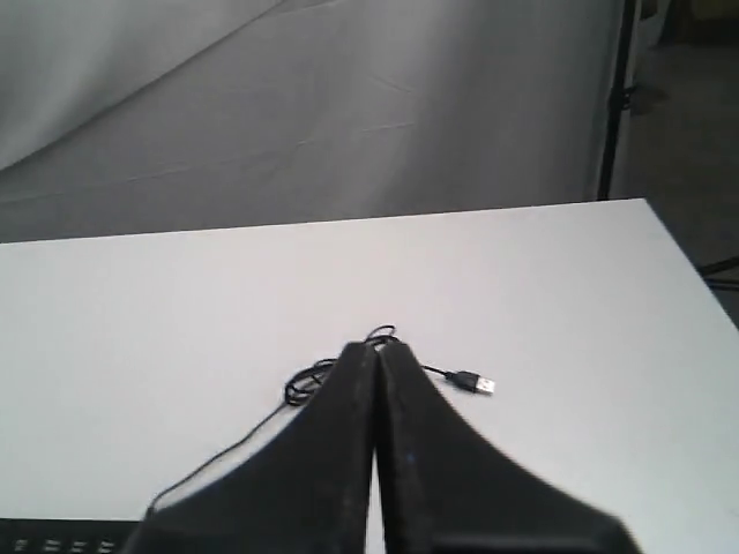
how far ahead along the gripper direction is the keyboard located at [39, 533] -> Around 7.7 in to go.
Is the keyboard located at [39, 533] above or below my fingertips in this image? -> In the image, the keyboard located at [39, 533] is below the fingertips.
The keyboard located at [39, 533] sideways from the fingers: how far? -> Just about 8.7 in left.
